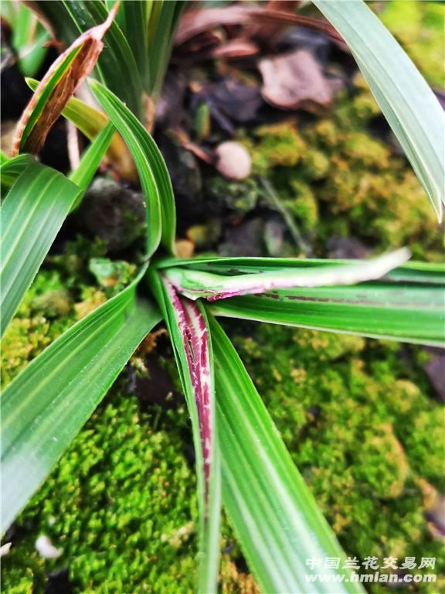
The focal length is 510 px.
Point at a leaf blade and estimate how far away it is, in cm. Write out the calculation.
Pixel: (265, 486)
Edge pixels: (209, 316), (304, 590)
Size in the image = sqrt((304 - 209)^2 + (590 - 316)^2) = 290 px
Actual size: about 7.5 cm
Distance from the camera = focal length * actual size / size in the image = 510 * 7.5 / 290 = 13.2 cm
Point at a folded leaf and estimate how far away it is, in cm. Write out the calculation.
Pixel: (280, 276)
Edge pixels: (171, 283), (405, 260)
Size in the image = sqrt((405 - 171)^2 + (283 - 260)^2) = 235 px
Actual size: about 5.4 cm
Distance from the camera = focal length * actual size / size in the image = 510 * 5.4 / 235 = 11.7 cm
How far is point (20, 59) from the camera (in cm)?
20.1
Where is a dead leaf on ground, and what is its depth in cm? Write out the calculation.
Pixel: (249, 18)
Edge pixels: (181, 20), (332, 26)
Size in the image = sqrt((332 - 181)^2 + (26 - 20)^2) = 151 px
Actual size: about 6.7 cm
Distance from the camera = focal length * actual size / size in the image = 510 * 6.7 / 151 = 22.6 cm
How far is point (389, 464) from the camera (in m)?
0.199
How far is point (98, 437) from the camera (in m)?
0.167
